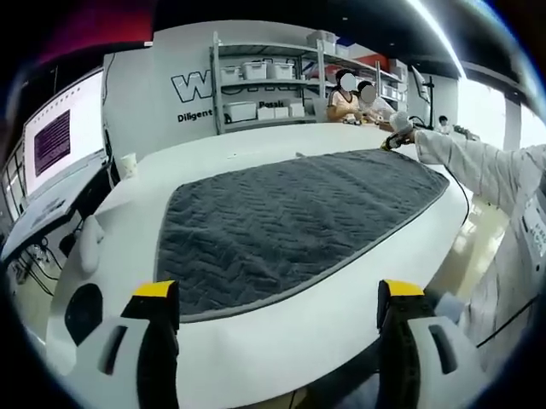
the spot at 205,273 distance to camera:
0.17 metres
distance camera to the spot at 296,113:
2.57 metres
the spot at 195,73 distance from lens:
1.95 metres
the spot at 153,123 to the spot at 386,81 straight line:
5.16 metres
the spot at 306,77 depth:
2.53 metres
